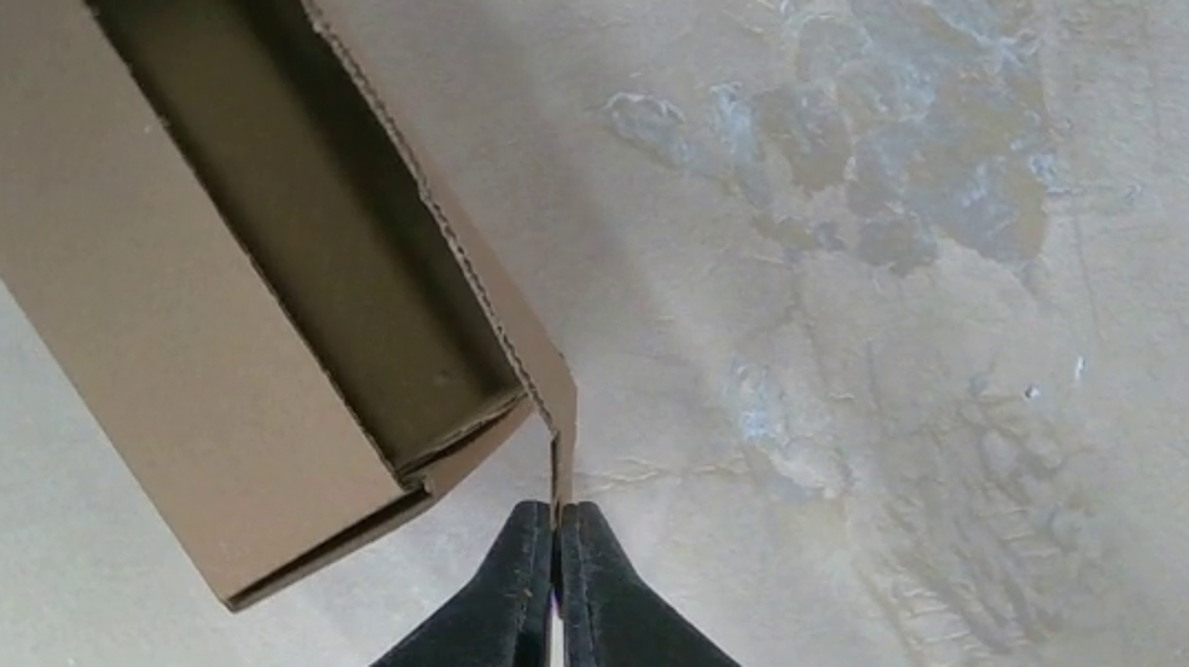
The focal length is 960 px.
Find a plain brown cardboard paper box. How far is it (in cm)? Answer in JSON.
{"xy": [270, 299], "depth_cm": 17.0}
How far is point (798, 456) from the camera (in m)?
0.26
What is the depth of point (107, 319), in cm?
17.5
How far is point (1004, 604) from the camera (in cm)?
25.7
